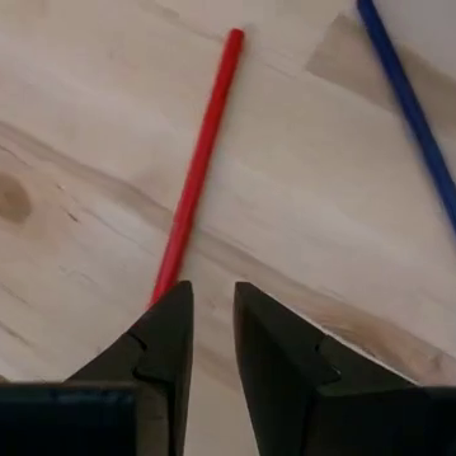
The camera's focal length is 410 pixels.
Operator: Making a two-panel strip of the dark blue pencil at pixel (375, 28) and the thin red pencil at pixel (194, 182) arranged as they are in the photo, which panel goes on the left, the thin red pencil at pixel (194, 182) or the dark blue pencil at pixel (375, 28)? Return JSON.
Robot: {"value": "the thin red pencil"}
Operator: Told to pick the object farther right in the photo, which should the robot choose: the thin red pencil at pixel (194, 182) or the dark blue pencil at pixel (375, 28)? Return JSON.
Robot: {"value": "the dark blue pencil"}
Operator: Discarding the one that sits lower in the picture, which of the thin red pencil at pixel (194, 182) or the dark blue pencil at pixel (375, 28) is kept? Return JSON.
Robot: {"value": "the dark blue pencil"}
